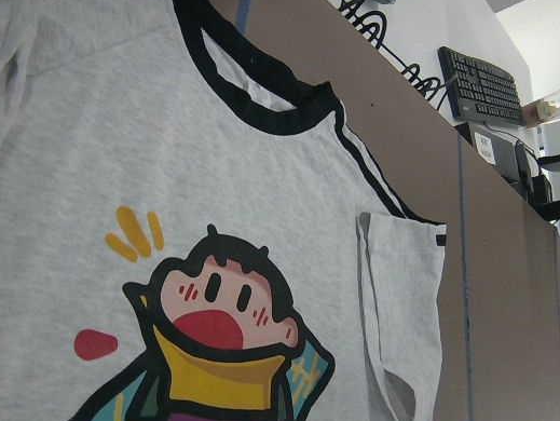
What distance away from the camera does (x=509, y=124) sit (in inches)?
49.70

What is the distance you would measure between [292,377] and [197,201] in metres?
0.144

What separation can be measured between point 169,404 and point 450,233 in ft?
1.466

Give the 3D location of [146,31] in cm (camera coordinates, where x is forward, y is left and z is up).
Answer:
(32.1, 8.5, 11.3)

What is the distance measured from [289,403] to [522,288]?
0.577 metres

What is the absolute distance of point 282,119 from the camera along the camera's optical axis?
407 millimetres

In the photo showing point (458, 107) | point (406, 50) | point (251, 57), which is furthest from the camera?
point (458, 107)

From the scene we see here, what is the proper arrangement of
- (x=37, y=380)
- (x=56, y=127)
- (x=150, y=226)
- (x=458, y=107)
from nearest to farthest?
(x=37, y=380) → (x=56, y=127) → (x=150, y=226) → (x=458, y=107)

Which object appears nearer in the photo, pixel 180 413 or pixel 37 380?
pixel 37 380

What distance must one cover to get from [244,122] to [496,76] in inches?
41.34

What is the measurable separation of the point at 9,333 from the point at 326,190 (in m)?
0.278

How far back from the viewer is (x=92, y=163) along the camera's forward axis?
0.273m

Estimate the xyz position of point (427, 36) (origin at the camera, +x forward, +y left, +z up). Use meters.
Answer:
(0.995, -0.286, 0.337)

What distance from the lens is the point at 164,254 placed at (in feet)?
0.970

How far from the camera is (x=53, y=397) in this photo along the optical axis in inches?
9.07

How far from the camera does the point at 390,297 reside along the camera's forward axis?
46.7 cm

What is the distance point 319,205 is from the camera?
16.67 inches

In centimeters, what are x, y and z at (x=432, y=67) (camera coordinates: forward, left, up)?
(97.5, -28.9, 27.2)

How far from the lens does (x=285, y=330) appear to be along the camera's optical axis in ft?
1.178

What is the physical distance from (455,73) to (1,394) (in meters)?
0.993

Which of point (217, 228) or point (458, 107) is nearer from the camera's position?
point (217, 228)

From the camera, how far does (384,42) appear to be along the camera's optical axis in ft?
2.751
